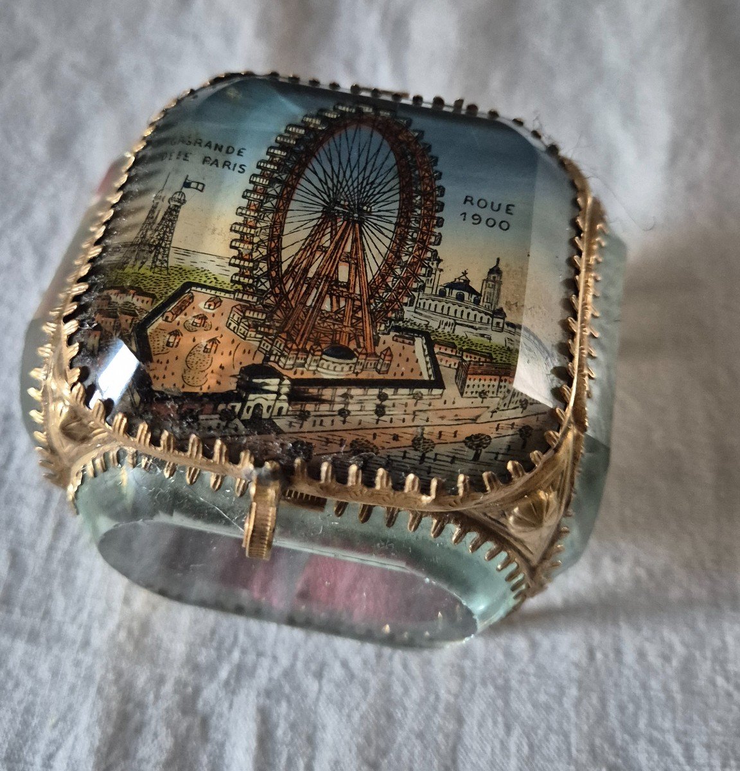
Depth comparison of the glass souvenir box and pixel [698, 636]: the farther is pixel [698, 636].
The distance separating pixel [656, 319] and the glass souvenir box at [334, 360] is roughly 2.8 in.
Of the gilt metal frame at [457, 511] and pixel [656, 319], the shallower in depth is the gilt metal frame at [457, 511].
